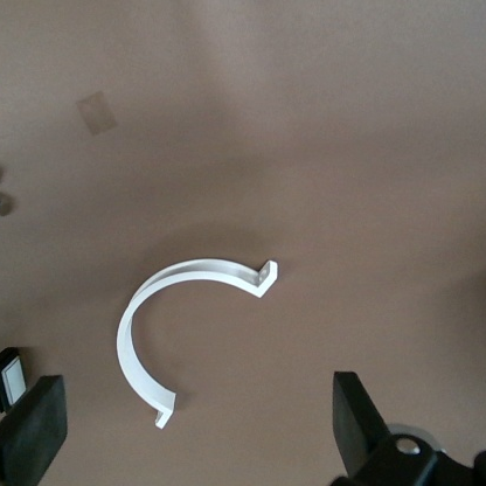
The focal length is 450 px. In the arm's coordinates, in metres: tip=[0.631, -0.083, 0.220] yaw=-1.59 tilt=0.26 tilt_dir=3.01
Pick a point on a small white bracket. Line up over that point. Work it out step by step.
Small white bracket: pixel (228, 272)
Where the gripper would land: (225, 193)
Gap right in the image ≈ 0.002 m
Gap up in the image ≈ -0.068 m
Image right, in the arm's axes = (cos(yaw), sin(yaw)) = (cos(-1.59), sin(-1.59)) = (-0.019, -1.000)
Image up, in the arm's axes = (-sin(yaw), cos(yaw)) = (1.000, -0.019)
Move = gap right × image right + gap up × image up = 0.002 × (-0.019, -1.000) + (-0.068) × (1.000, -0.019) = (-0.068, -0.001) m
New position = tip + move = (0.631, -0.083) + (-0.068, -0.001) = (0.563, -0.084) m
Length of the move = √((-0.068)² + (-0.001)²) = 0.068 m
Lined up before moving (within 0.02 m)? 0.068 ≥ 0.02, so no
